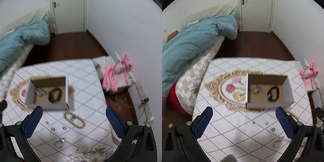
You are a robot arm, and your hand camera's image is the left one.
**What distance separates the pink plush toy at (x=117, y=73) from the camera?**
Approximately 75.6 centimetres.

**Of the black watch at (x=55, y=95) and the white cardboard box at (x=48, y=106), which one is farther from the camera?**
The black watch.

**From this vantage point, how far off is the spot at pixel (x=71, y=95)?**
Approximately 33.9 centimetres.

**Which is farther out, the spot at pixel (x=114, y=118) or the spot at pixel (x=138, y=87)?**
The spot at pixel (x=138, y=87).

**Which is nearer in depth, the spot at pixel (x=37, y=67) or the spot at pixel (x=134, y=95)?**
The spot at pixel (x=37, y=67).

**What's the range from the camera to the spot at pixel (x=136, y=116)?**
Approximately 59.7 centimetres.

